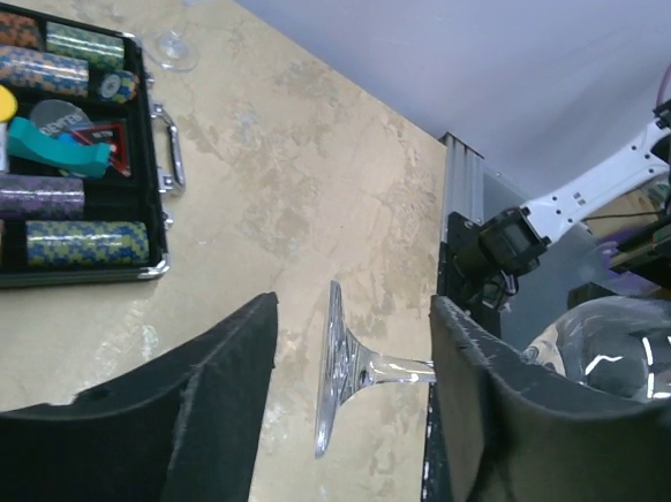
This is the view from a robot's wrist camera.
[request] how far is the poker chip case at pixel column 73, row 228 in front of gripper along the direction its pointing
[reply] 6.7 in
[request] Give the lateral move that would center the gripper on the poker chip case.
[reply] 9.6 in left
